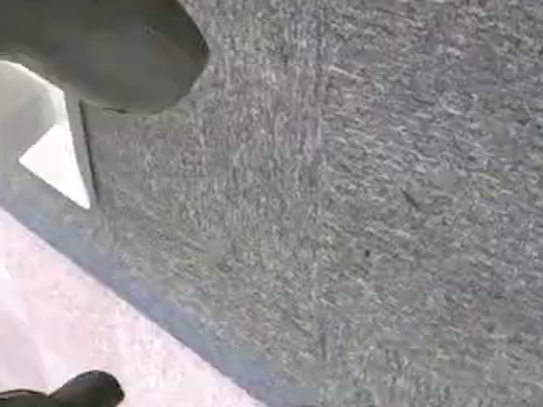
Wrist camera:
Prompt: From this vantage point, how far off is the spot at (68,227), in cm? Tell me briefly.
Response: The spot at (68,227) sits about 150.5 centimeters away.

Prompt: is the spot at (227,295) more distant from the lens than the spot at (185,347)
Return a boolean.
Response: False

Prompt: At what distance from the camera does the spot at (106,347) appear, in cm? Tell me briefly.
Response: It's 169.7 centimeters away.

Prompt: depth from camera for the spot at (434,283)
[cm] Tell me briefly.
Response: The spot at (434,283) sits about 86.8 centimeters away.

